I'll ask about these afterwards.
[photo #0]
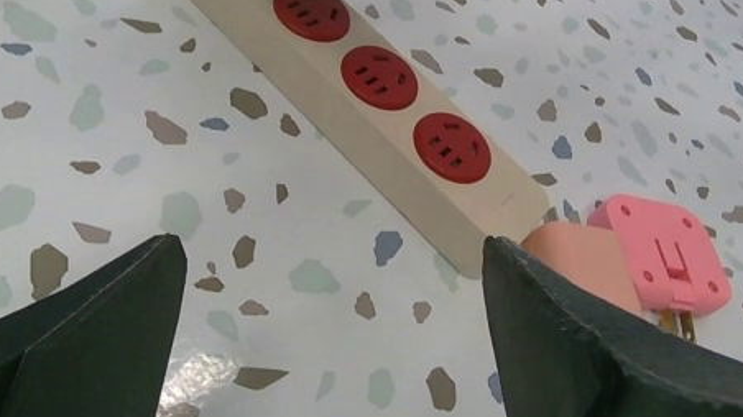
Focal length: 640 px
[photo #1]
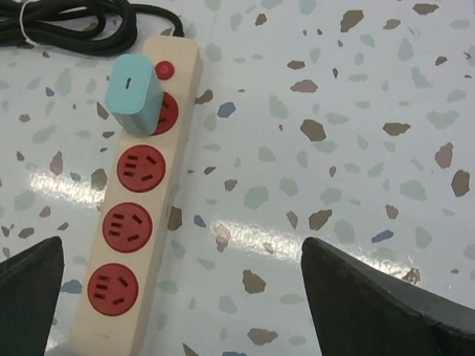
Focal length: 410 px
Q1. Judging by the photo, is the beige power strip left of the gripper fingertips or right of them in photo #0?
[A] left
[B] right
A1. B

